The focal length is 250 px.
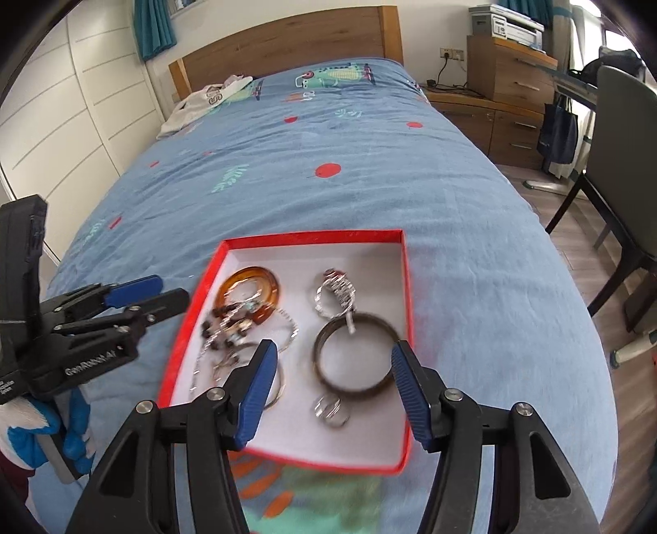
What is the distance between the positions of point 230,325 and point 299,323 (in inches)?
2.73

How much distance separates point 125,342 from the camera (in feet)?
0.320

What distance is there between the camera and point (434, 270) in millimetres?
237

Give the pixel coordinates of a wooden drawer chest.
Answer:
[508, 77]

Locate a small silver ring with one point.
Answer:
(330, 409)

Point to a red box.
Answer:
(405, 288)

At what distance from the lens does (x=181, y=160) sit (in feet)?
1.975

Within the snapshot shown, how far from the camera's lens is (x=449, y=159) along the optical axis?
38.6 centimetres

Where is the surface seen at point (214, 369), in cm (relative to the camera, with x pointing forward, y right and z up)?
(21.3, -11.4, -8.6)

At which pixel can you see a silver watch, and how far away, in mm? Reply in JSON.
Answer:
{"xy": [338, 290], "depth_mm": 236}

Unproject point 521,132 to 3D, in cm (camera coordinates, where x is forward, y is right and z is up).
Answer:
(102.2, 114.3, 89.9)

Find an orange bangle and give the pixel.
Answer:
(251, 281)

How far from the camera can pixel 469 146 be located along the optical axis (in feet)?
1.461

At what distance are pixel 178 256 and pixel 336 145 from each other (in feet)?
1.193

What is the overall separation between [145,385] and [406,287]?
0.287 m

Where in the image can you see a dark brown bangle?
(354,357)

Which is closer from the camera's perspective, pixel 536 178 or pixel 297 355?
pixel 297 355

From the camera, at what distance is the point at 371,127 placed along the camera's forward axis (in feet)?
1.685

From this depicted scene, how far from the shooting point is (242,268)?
274mm

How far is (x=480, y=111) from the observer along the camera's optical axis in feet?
3.326

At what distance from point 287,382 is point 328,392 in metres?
0.037

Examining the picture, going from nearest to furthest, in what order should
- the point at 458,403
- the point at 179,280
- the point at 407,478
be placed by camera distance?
the point at 458,403 → the point at 407,478 → the point at 179,280

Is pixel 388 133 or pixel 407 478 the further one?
pixel 388 133
